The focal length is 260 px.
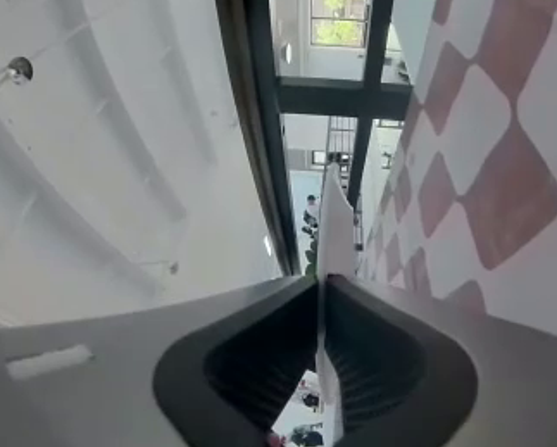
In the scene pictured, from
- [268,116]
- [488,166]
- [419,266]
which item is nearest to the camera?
[488,166]

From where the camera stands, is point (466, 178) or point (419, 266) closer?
point (466, 178)

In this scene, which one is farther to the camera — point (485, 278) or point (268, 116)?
point (268, 116)

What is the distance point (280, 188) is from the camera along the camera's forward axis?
671 mm

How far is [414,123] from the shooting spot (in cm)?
29.4

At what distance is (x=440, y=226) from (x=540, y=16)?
0.651ft

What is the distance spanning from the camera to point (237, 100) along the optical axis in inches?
17.91

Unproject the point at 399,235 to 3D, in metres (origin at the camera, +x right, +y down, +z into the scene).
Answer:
(0.183, 0.024, 0.379)

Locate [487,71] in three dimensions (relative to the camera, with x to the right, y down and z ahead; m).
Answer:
(0.147, -0.101, 0.126)

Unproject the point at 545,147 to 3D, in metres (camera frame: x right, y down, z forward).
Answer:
(0.133, -0.030, 0.086)

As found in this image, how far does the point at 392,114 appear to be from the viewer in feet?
1.38

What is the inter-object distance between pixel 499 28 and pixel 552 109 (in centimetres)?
7.9

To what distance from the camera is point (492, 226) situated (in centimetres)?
14.1

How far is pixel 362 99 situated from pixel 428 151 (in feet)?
0.70

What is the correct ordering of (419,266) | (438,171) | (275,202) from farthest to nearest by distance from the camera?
(275,202) → (419,266) → (438,171)

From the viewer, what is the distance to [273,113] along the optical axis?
18.40 inches

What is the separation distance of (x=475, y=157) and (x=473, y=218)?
4.7 centimetres

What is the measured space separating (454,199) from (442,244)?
4.9 centimetres

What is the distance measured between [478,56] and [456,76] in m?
0.04

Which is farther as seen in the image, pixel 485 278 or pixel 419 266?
pixel 419 266

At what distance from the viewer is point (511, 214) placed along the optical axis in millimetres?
120

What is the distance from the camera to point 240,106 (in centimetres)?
46.4

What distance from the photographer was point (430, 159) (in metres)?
0.25
